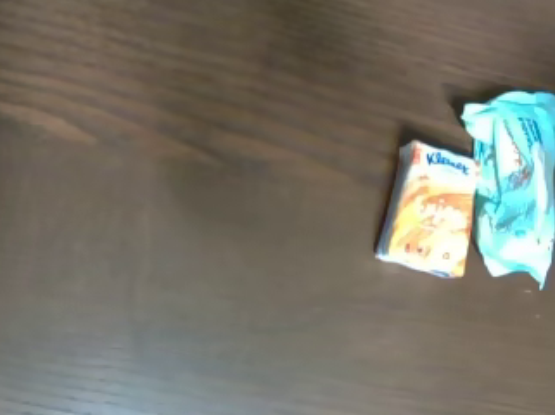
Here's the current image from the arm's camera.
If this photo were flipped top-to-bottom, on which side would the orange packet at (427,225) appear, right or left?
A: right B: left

A

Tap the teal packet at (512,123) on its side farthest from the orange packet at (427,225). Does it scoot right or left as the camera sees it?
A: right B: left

B

